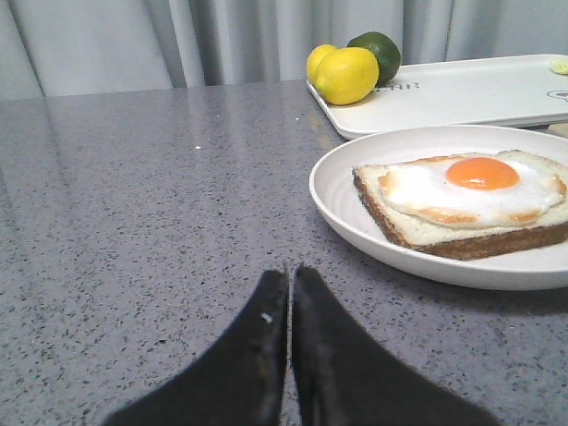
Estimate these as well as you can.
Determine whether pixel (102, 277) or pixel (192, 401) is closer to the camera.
pixel (192, 401)
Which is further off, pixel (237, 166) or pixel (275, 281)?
pixel (237, 166)
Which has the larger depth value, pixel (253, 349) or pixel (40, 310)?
pixel (40, 310)
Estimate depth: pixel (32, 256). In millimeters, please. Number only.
286
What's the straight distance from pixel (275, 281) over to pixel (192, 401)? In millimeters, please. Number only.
51
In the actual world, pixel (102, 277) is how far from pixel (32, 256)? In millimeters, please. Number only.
61
